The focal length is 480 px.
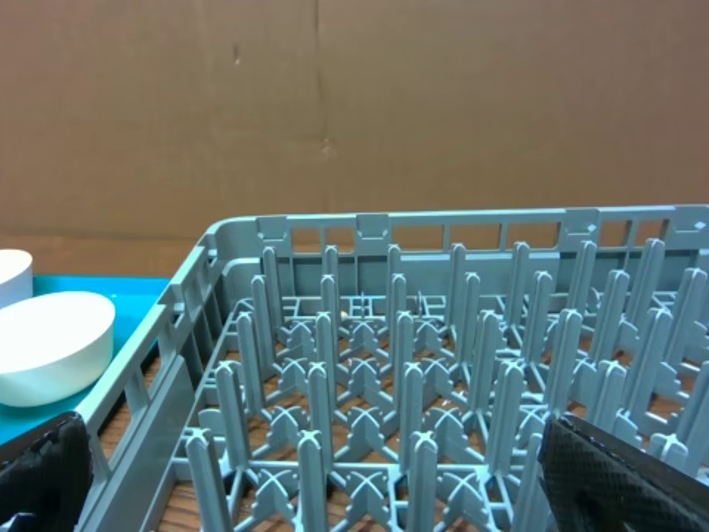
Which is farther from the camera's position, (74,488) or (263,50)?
(263,50)

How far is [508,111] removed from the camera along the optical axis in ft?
1.799

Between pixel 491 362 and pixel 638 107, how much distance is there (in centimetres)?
37.2

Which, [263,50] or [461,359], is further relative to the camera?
[263,50]

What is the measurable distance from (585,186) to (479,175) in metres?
0.119

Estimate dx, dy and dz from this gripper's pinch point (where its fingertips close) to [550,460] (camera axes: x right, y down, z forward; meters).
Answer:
(0.046, 0.003, 0.002)

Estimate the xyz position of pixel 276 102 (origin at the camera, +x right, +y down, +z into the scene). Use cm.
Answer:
(-9.6, -20.0, 58.1)

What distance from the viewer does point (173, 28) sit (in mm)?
560

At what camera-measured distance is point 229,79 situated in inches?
22.69

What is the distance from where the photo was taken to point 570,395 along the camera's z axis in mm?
369

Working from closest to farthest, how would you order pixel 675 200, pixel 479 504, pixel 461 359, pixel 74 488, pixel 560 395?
pixel 74 488 < pixel 479 504 < pixel 560 395 < pixel 461 359 < pixel 675 200

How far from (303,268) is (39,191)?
498mm

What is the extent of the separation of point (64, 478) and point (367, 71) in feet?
1.778

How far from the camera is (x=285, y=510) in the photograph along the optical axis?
274 mm

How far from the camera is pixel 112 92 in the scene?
0.606 m

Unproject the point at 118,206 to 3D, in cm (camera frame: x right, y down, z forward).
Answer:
(-34.8, -8.8, 67.8)

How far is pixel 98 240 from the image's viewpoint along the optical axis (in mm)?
700

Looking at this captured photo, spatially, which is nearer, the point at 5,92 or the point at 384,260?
the point at 384,260

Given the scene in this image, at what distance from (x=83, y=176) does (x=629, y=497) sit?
75.5cm

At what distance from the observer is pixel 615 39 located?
0.505 m

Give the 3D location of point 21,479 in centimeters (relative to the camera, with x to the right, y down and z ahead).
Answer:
(-5.1, 3.3, 6.9)

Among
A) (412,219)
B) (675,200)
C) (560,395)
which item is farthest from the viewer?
(675,200)

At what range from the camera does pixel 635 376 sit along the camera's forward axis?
1.129ft

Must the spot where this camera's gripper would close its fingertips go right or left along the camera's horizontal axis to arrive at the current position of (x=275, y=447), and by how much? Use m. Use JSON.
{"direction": "left", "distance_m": 0.046}

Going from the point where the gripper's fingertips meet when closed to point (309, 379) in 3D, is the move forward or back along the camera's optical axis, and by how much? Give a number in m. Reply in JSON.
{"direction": "forward", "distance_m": 0.173}

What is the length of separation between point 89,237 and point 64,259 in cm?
8.0

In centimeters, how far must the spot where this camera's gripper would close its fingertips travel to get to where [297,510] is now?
21.3
